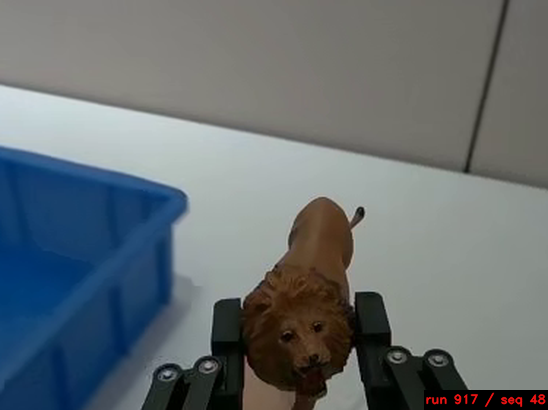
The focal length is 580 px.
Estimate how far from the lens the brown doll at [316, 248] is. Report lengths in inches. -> Approx. 6.7 in
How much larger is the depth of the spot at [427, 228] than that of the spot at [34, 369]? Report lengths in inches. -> Approx. 8.4 in
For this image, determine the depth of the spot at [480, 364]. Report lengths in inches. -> Approx. 13.4 in
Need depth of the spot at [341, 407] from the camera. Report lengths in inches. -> Approx. 12.2 in
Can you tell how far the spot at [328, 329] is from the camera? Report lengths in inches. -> Approx. 6.0 in
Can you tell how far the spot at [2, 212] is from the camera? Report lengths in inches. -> Approx. 15.4 in
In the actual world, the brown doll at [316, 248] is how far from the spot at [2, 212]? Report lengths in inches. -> Approx. 11.6 in
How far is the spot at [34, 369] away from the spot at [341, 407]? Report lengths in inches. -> Approx. 6.1 in
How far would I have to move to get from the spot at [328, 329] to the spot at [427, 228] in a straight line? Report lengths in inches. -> Approx. 12.6 in
